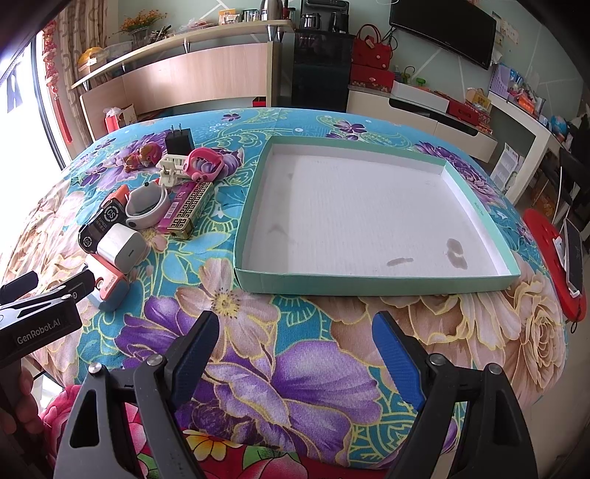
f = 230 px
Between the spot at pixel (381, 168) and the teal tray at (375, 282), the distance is 8.5 inches.
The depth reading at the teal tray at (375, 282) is 6.2 inches.
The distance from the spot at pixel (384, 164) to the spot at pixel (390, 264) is 7.7 inches.
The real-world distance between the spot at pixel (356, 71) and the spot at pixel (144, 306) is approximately 63.6 inches.
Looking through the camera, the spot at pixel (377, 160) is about 12.2 inches away.
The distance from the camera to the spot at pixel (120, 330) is 5.6 inches.
